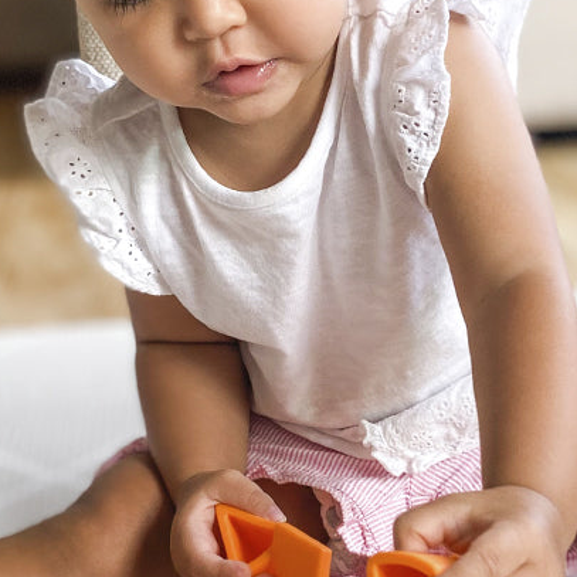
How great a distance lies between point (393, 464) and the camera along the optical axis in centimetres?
66

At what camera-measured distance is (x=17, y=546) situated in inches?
25.7

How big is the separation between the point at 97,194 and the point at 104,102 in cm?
5

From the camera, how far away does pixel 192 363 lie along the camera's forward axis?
2.31 ft

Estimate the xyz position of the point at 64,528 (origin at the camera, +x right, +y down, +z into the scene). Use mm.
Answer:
(-109, 117, 661)

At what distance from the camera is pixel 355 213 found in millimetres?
640

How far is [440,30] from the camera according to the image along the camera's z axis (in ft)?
1.96

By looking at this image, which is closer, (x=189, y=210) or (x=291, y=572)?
(x=291, y=572)

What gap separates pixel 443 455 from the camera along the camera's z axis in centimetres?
67

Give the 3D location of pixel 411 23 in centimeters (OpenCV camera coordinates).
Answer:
(6, -12, 61)

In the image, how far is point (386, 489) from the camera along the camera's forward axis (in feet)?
2.15

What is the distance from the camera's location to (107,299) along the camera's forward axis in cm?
129

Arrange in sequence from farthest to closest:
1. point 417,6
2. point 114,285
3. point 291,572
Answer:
1. point 114,285
2. point 417,6
3. point 291,572

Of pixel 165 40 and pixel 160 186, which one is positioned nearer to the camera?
pixel 165 40

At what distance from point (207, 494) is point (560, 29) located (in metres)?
1.33

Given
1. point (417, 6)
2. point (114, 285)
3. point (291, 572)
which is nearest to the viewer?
point (291, 572)

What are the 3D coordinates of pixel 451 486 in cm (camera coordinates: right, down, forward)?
(8, 10, 67)

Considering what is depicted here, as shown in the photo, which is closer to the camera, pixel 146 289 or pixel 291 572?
pixel 291 572

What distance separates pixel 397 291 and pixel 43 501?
30cm

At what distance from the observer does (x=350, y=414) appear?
2.24 feet

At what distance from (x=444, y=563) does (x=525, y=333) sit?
130mm

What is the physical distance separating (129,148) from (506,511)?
0.97 feet

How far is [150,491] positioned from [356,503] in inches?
4.2
